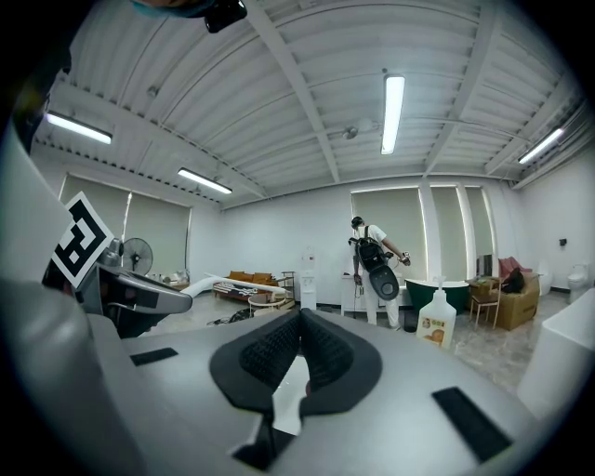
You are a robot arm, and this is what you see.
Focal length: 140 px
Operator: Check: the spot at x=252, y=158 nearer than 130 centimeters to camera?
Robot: no
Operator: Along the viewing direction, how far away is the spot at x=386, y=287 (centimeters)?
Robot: 172.4 centimeters
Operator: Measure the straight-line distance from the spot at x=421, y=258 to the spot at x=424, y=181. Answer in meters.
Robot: 1.811 meters
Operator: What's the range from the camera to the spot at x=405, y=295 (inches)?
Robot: 93.3 inches
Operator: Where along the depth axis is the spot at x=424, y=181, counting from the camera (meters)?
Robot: 2.545 meters
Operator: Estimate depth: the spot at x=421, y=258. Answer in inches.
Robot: 99.4 inches
